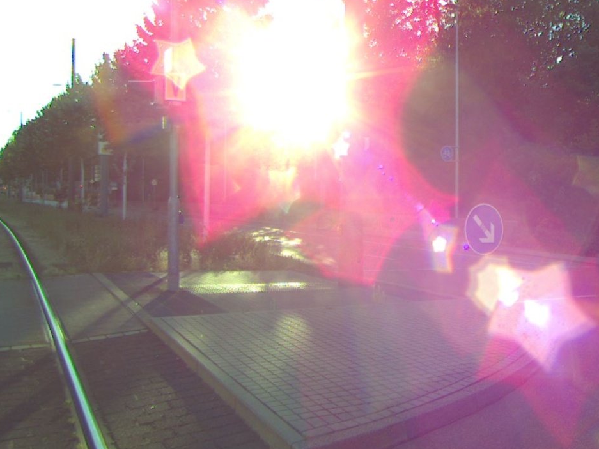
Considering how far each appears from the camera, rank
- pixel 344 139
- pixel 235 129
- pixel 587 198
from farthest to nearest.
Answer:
1. pixel 235 129
2. pixel 587 198
3. pixel 344 139

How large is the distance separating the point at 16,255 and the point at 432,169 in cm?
1705

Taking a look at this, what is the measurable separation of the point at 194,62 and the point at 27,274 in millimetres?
5562

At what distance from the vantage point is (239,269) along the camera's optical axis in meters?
12.5

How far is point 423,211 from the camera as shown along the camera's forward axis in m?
27.9

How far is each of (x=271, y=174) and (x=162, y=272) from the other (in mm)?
32139

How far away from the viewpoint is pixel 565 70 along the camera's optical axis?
78.0 feet

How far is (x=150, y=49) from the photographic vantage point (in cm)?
1527

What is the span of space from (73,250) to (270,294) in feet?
21.7

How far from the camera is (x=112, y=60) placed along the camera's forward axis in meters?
24.6

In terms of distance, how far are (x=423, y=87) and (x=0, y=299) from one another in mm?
21100

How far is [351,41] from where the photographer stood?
35.6ft

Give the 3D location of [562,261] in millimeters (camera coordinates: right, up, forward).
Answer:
(7086, -989, 16211)

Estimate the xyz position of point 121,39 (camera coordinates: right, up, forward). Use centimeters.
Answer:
(-664, 677, 2494)

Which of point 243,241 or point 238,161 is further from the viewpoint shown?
point 238,161

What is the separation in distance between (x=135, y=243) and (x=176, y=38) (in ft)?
15.4

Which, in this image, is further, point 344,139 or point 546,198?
point 546,198

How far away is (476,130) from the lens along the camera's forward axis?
25523 mm

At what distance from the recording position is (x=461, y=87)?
25714 mm

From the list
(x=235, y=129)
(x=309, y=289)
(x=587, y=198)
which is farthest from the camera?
(x=235, y=129)

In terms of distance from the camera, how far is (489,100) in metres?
25.8

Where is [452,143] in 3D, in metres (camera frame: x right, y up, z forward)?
(6.14, 3.11, 24.55)
